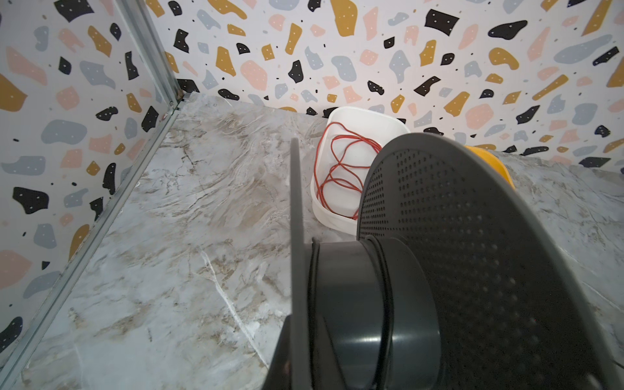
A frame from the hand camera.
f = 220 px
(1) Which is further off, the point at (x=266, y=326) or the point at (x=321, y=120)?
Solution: point at (x=321, y=120)
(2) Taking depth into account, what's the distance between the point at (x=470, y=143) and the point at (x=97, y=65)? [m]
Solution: 0.769
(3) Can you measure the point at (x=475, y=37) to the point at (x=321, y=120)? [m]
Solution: 0.299
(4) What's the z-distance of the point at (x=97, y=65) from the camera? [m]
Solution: 0.357
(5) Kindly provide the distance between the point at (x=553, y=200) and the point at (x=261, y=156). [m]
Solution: 0.622
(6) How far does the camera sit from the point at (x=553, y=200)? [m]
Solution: 0.467
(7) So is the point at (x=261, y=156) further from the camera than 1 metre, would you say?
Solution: No.
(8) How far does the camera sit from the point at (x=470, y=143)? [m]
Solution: 0.542
